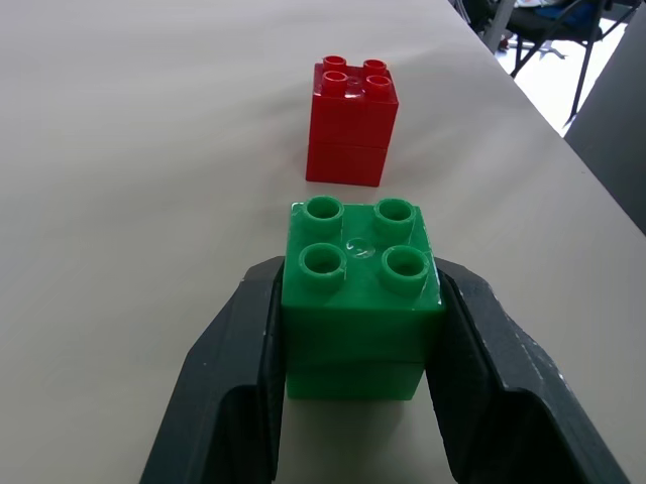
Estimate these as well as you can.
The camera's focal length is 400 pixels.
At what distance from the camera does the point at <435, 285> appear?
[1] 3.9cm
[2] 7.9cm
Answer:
[2]
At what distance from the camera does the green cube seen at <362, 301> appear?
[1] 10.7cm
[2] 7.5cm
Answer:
[2]
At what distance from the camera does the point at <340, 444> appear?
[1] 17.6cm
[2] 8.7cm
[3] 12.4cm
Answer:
[2]
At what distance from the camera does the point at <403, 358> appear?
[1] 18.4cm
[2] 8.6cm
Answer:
[2]
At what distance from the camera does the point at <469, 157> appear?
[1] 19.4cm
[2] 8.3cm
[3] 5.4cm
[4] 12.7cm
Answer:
[1]
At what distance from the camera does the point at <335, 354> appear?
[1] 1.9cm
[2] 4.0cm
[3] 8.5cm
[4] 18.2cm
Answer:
[3]
